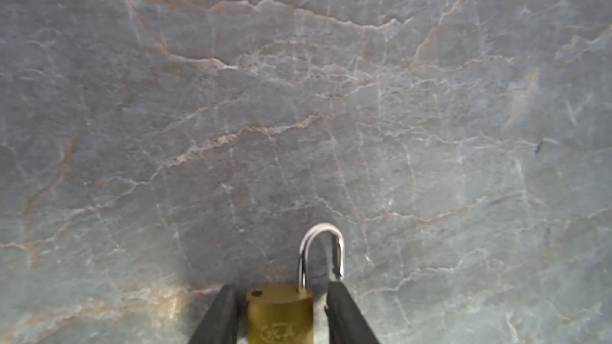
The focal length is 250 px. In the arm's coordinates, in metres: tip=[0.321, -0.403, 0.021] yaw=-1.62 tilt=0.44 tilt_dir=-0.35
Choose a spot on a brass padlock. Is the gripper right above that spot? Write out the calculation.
Brass padlock: pixel (279, 310)
Where the gripper would land: (276, 302)
Offset right in the image ≈ 0.000 m
Offset up in the image ≈ 0.000 m
Image right, in the arm's axes = (cos(yaw), sin(yaw)) = (cos(-1.62), sin(-1.62)) = (-0.049, -0.999)
Image up, in the arm's axes = (-sin(yaw), cos(yaw)) = (0.999, -0.049)
Move = offset right · image right + offset up · image up = 0.000 · (-0.049, -0.999) + 0.000 · (0.999, -0.049) = (0.000, 0.000) m
New position = tip + move = (0.321, -0.403) + (0.000, 0.000) = (0.321, -0.403) m
Length of the move = √(0.000² + 0.000²) = 0.000 m
Lined up (within 0.02 m)? 0.000 < 0.02, so yes
